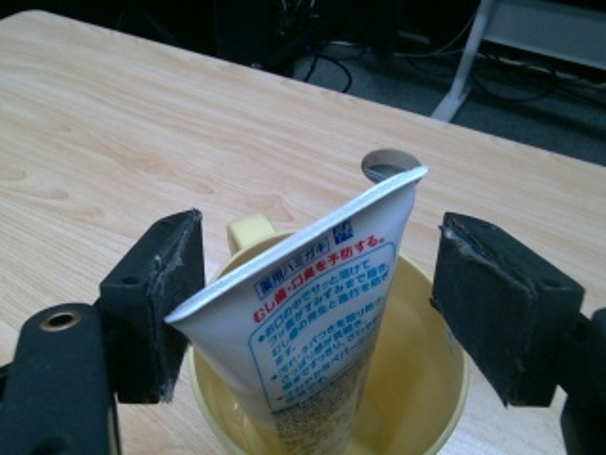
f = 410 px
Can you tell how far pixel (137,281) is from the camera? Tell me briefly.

Depth: 0.2 feet.

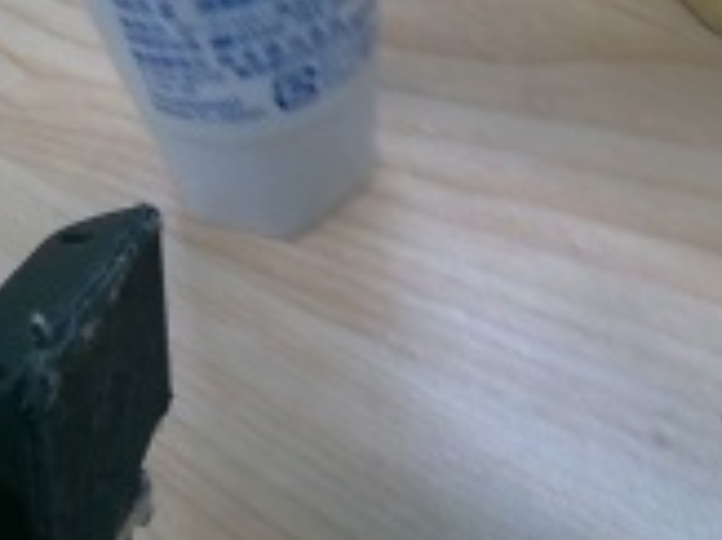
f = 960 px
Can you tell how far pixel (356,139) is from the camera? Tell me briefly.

Depth: 0.5 feet.

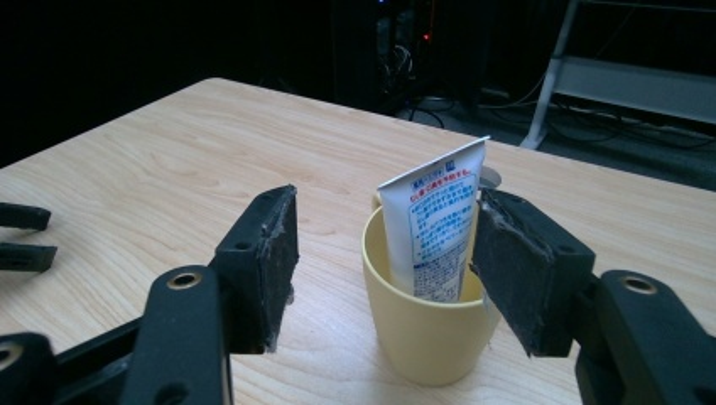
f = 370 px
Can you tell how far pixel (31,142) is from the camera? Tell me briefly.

Depth: 3.0 feet.

